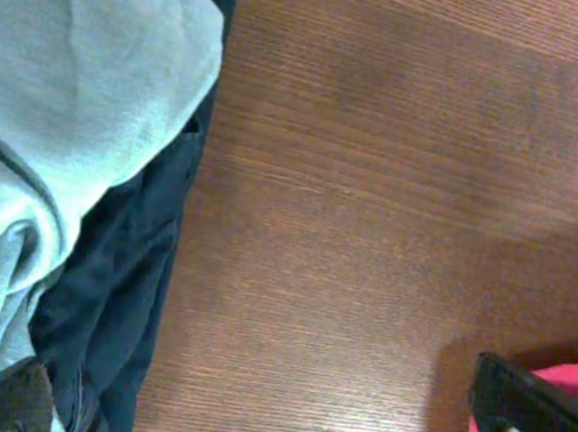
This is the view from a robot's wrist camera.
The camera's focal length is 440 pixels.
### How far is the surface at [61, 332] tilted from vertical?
66°

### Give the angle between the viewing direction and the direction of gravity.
12°

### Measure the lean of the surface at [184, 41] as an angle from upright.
34°

